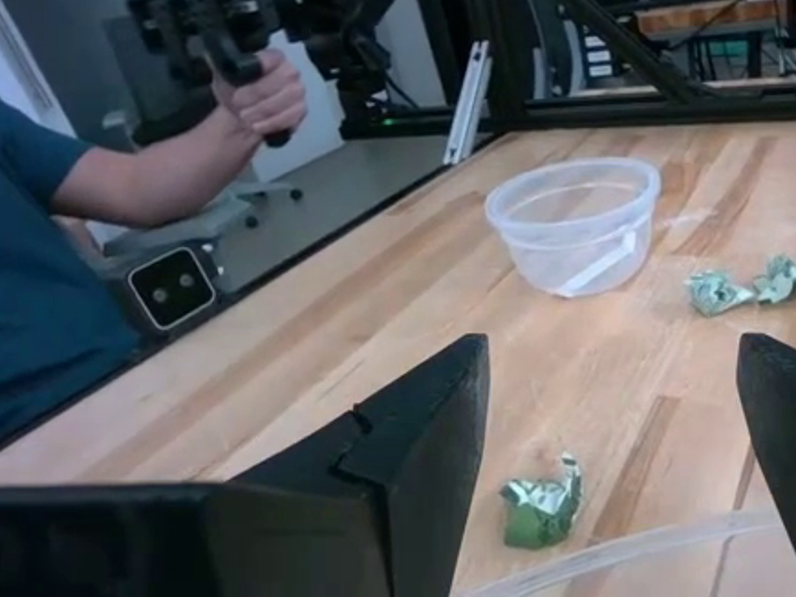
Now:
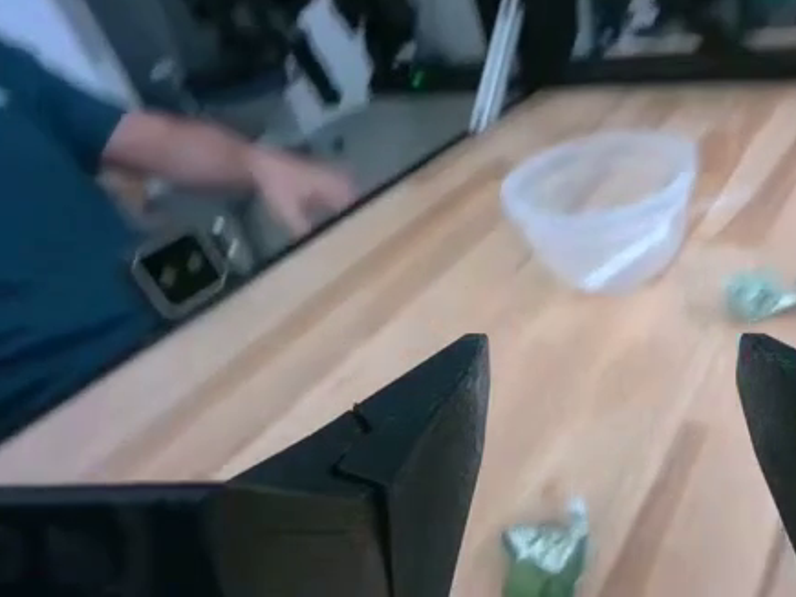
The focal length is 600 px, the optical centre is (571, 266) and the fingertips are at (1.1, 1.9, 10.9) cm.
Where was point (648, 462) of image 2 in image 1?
[628, 430]
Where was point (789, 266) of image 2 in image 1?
[742, 269]
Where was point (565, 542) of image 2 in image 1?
[560, 490]
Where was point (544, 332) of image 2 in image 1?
[527, 330]
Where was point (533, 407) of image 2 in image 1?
[521, 392]
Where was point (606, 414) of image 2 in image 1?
[588, 394]
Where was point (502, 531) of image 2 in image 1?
[503, 485]
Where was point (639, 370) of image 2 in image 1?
[615, 358]
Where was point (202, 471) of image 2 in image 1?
[200, 469]
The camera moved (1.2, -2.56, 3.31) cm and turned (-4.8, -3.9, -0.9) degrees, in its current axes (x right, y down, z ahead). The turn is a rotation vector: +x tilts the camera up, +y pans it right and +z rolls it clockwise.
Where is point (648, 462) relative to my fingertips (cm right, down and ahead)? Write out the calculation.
Same point in image 1: (628, 430)
Lens distortion: small
Without the rotation = (628, 430) rotated by (4.8, 3.9, 0.9) degrees = (666, 379)
Disparity in y = 379 - 462 = -83 px
Pixels from centre = 379 - 266 = 113 px
Depth = (focal length * move down - pixels from centre * move ahead) / disparity = (600 * (-2.56) - 113 * 3.31) / (-83) = (-1536 - 374.03) / (-83) = -1910.03 / (-83) = 23.0 cm
Right of the camera = (x - centre x) * depth / focal length = (648 - 571) * 23.0 / 600 = 3.0 cm
Down from the camera = (y - centre y) * depth / focal length = (462 - 266) * 23.0 / 600 = 7.5 cm
Offset = (right, down, depth) - fingertips = (3.0, 7.5, 23.0) - (1.1, 1.9, 10.9) = (1.9, 5.6, 12.1) cm
Would closing now pinch that exact spot? no
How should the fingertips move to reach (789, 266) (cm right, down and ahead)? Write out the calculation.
Same point in image 1: (742, 269)
Lens distortion: small
Without the rotation = (742, 269) rotated by (4.8, 3.9, 0.9) degrees = (788, 221)
Disparity in y = 221 - 266 = -45 px
Pixels from centre = 221 - 266 = -45 px
Depth = (focal length * move down - pixels from centre * move ahead) / disparity = (600 * (-2.56) - (-45) * 3.31) / (-45) = (-1536 - (-148.95)) / (-45) = -1387.05 / (-45) = 30.8 cm
Right of the camera = (x - centre x) * depth / focal length = (789 - 571) * 30.8 / 600 = 11.2 cm
Down from the camera = (y - centre y) * depth / focal length = (266 - 266) * 30.8 / 600 = 0.0 cm
Offset = (right, down, depth) - fingertips = (11.2, 0.0, 30.8) - (1.1, 1.9, 10.9) = (10.1, -1.9, 19.9) cm
Would closing now pinch that exact spot? no
